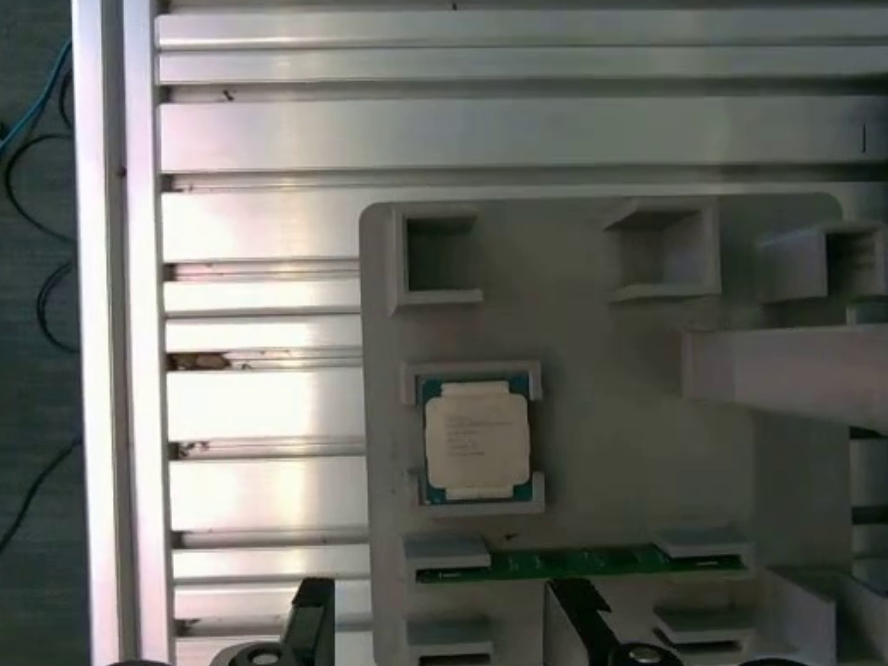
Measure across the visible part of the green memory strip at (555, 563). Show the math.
True span ≈ 12.4 cm
Edges: (436, 569), (731, 556)
Span in the image = √((731 − 436)² + (569 − 556)²) = 295 px
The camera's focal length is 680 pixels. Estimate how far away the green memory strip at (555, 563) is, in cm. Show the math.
Depth = focal length × true span ÷ span in the image = 680 × 12.4 ÷ 295 = 28.6 cm
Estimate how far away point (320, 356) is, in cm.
30.5
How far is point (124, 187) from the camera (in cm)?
30.5
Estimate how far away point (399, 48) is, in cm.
30.6
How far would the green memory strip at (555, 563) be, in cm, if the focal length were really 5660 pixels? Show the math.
Depth = focal length × true span ÷ span in the image = 5660 × 12.4 ÷ 295 = 237.9 cm
